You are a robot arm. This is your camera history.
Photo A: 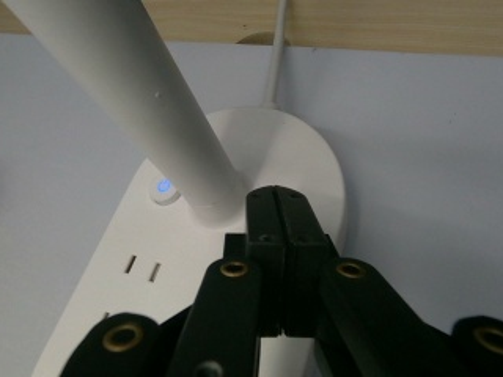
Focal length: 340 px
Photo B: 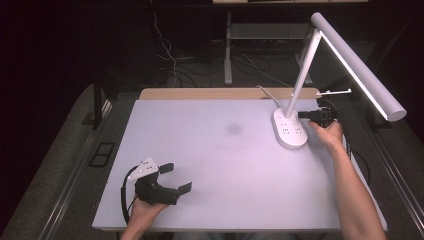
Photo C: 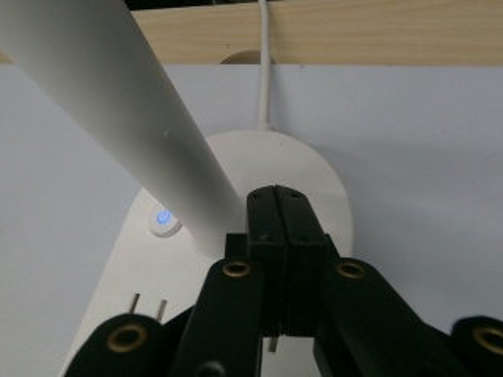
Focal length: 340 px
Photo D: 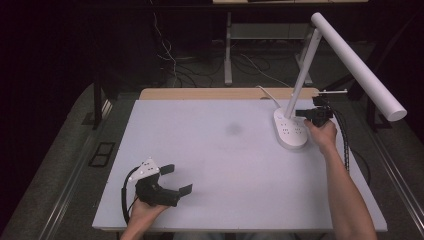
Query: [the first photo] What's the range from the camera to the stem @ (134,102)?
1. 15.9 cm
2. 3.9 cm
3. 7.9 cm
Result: 3. 7.9 cm
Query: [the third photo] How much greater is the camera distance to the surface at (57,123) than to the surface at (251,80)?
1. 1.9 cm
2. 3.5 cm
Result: 2. 3.5 cm
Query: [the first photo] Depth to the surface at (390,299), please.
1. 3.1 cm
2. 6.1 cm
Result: 2. 6.1 cm
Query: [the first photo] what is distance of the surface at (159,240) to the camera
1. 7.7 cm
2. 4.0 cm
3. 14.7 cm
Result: 3. 14.7 cm
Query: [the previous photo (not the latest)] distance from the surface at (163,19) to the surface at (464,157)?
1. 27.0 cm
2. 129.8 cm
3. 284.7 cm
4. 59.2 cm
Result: 1. 27.0 cm
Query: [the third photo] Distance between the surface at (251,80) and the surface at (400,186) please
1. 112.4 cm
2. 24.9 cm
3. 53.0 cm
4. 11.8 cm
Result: 4. 11.8 cm
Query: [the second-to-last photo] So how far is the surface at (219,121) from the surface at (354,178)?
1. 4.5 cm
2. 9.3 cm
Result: 2. 9.3 cm
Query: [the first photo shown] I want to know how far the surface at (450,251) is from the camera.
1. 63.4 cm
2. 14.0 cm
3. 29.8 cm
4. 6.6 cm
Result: 2. 14.0 cm
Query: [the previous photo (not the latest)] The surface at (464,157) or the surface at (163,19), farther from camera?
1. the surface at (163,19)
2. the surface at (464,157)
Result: 1. the surface at (163,19)
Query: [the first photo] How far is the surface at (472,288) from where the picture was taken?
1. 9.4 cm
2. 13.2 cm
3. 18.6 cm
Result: 2. 13.2 cm
